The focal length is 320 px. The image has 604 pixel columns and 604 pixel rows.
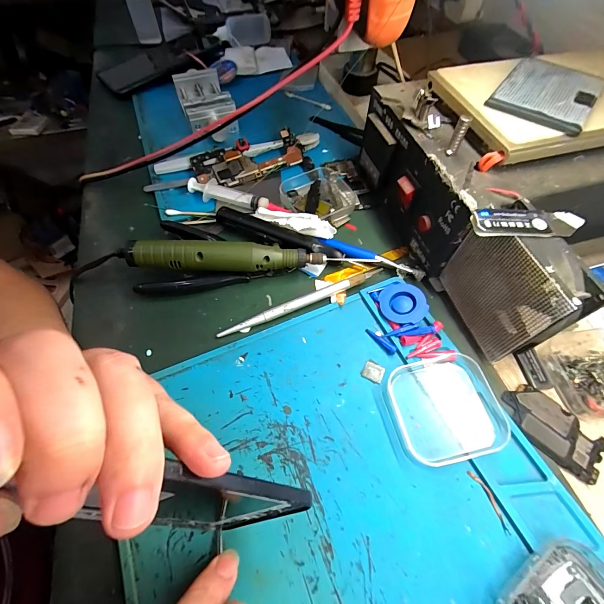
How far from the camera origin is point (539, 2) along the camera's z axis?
0.408m

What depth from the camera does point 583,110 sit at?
22.3cm

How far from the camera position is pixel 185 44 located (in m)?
0.496

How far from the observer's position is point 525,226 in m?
0.189

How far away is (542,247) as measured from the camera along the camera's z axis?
186mm

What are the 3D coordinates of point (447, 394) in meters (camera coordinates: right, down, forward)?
(0.101, 0.064, 0.223)

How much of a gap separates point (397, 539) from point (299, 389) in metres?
0.103

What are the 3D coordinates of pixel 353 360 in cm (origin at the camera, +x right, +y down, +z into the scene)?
(3.9, 4.4, 24.2)

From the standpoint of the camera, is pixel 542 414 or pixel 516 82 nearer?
pixel 542 414

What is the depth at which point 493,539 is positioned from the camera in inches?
7.25

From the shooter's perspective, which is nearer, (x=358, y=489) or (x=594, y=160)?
(x=358, y=489)

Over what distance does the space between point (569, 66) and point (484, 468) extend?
315 mm

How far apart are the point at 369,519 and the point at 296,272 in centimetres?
18.9

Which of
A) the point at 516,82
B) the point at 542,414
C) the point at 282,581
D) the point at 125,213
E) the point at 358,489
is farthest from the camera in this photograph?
the point at 125,213

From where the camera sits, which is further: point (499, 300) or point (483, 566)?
point (499, 300)

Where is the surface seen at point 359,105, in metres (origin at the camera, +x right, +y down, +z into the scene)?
(0.071, -0.242, 0.396)

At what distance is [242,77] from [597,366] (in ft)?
1.740

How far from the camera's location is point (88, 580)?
17.4 centimetres

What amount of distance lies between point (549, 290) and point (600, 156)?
14.3 centimetres

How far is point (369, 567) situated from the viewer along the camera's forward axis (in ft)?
0.581

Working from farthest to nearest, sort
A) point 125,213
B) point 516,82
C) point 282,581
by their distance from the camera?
point 125,213, point 516,82, point 282,581

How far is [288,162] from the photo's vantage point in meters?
0.353

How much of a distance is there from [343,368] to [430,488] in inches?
3.58
